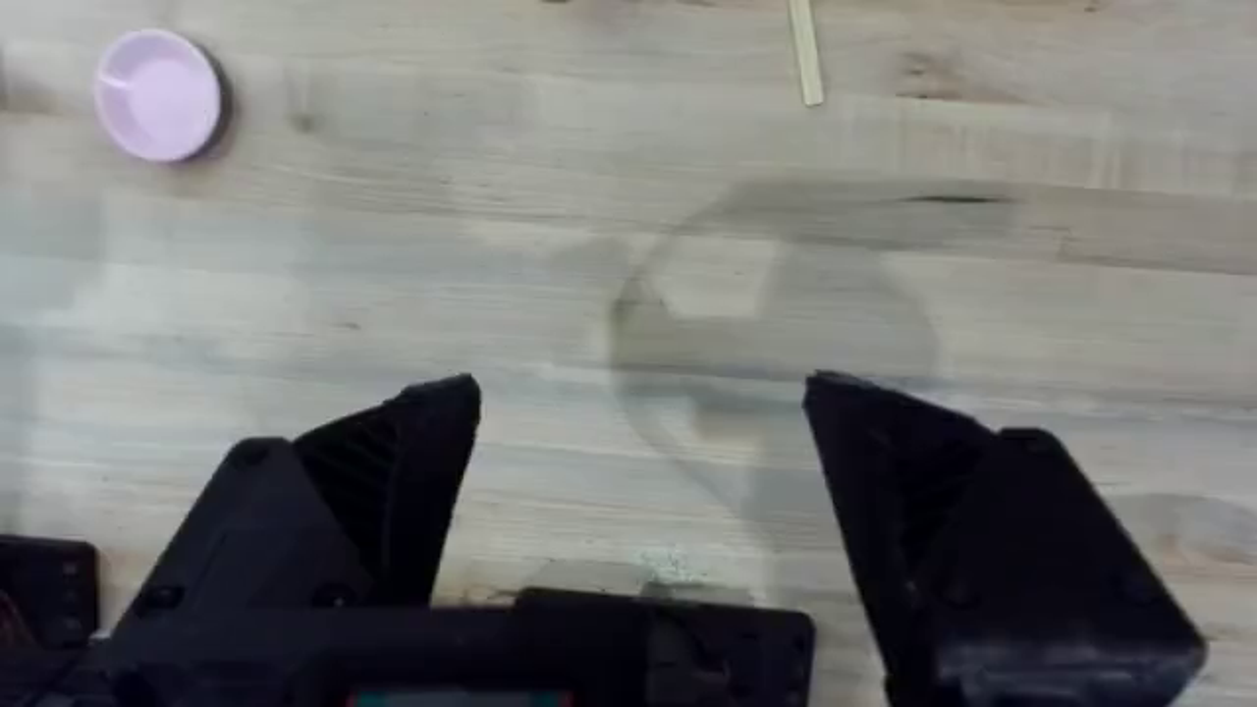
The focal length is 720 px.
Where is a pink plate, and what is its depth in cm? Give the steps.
Position in the image: (160, 91)
Opposite edges: (95, 96), (220, 96)
Size in pixels = 220 - 95 = 125 px
Physical size ~ 8.0 cm
Distance = focal length * physical size / size in pixels = 720 * 8.0 / 125 = 46.1 cm
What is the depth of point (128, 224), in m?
0.468
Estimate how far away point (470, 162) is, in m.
0.452
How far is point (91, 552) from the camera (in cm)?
50.1
